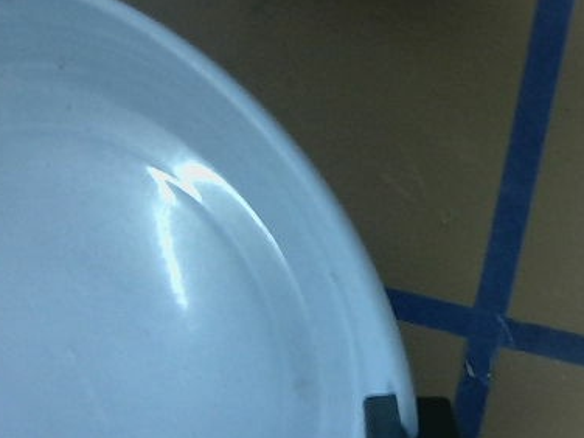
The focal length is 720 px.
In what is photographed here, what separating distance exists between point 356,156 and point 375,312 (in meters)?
0.085

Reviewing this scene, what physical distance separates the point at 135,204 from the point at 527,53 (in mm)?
114

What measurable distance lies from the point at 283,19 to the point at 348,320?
105 mm

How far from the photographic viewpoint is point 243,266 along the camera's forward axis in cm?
15.6

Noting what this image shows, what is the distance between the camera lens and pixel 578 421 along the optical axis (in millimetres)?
217

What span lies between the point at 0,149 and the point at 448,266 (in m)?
0.126

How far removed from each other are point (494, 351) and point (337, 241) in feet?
0.332

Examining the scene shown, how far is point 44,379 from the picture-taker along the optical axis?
0.184 m

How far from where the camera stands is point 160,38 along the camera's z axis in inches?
5.64

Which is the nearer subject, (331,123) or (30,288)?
(30,288)

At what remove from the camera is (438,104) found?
204 mm

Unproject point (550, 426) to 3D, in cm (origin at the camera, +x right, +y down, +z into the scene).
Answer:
(8.0, 6.4, 22.0)

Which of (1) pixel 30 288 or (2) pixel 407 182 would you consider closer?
(1) pixel 30 288

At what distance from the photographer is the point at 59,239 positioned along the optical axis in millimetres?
171

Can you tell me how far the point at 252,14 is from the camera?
0.215 m

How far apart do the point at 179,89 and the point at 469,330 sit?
122mm

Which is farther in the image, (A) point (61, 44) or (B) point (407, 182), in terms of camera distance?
(B) point (407, 182)

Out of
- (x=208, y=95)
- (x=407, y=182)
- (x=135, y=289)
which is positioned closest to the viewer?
(x=208, y=95)

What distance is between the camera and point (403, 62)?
205mm

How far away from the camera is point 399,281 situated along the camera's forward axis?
8.76 inches

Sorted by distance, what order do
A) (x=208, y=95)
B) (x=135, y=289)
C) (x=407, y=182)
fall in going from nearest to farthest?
1. (x=208, y=95)
2. (x=135, y=289)
3. (x=407, y=182)

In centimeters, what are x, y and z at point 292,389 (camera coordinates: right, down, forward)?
(0.0, 3.7, 16.1)

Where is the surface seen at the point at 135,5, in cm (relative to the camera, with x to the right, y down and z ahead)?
(-4.8, -6.7, 22.6)
